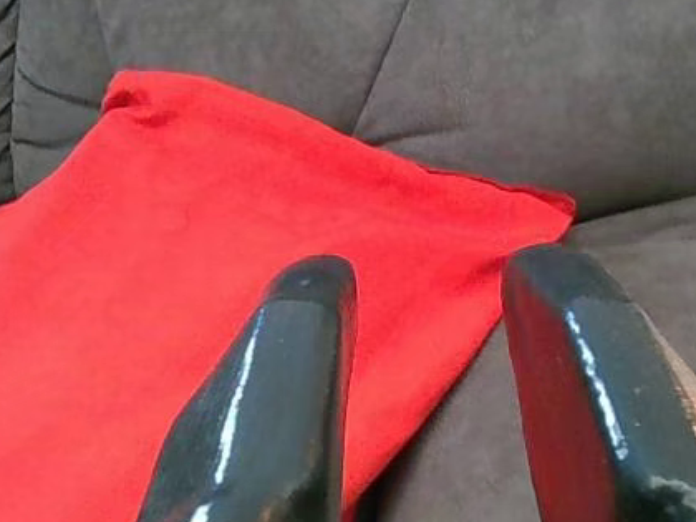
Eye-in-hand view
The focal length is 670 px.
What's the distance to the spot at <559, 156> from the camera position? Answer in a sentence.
It's about 0.483 meters away.
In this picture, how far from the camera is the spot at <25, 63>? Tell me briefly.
Somewhere near 0.656 meters.
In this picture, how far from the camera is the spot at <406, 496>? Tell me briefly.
About 0.347 meters from the camera.
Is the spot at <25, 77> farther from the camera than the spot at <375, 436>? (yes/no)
Yes.
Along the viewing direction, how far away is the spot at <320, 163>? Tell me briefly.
0.511 meters from the camera.
